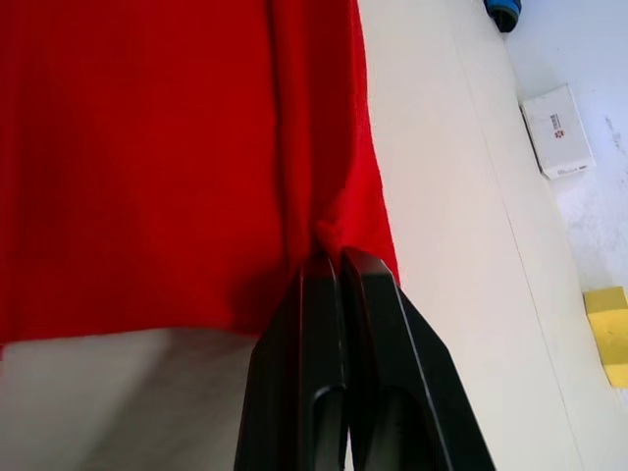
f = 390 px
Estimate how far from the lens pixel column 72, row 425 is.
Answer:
6.8 cm
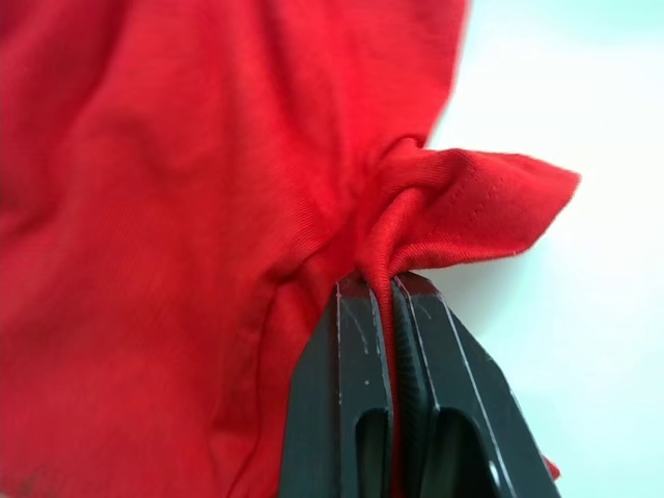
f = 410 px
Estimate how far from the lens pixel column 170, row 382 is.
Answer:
10.5 cm
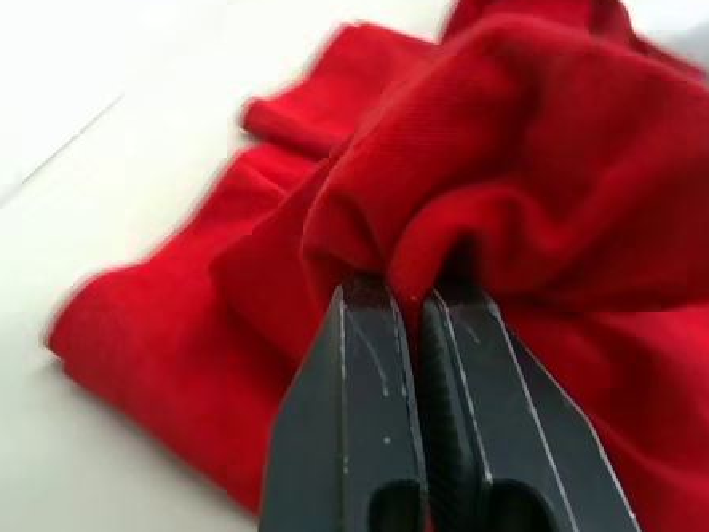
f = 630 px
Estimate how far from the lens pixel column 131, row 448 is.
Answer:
13.5 cm
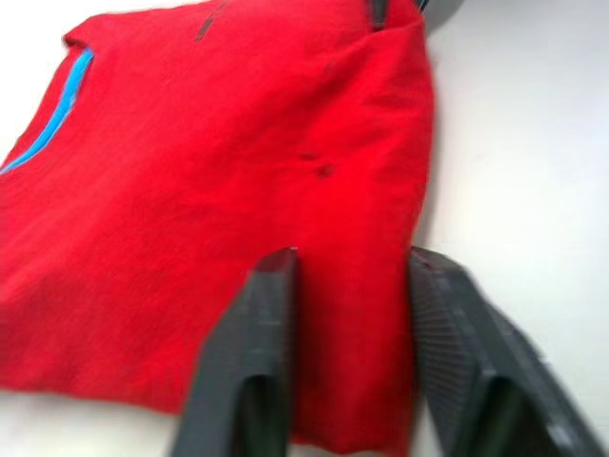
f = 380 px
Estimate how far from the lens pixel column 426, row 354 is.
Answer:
7.4 cm
